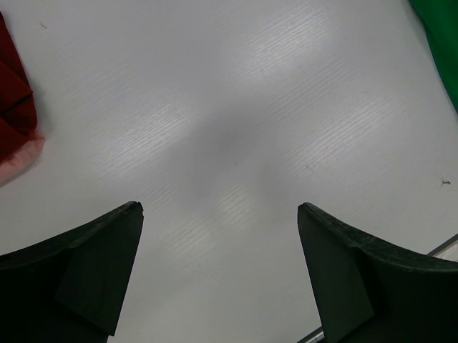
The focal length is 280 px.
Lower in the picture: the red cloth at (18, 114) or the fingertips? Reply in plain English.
In the picture, the fingertips appear lower than the red cloth at (18, 114).
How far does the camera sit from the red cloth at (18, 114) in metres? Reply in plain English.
The depth of the red cloth at (18, 114) is 0.251 meters.
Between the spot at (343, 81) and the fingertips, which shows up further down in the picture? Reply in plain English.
The fingertips are further down in the picture.
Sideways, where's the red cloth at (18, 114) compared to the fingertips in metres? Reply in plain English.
The lateral shift required before the jaws line up with the red cloth at (18, 114) is 0.187 meters to the left.
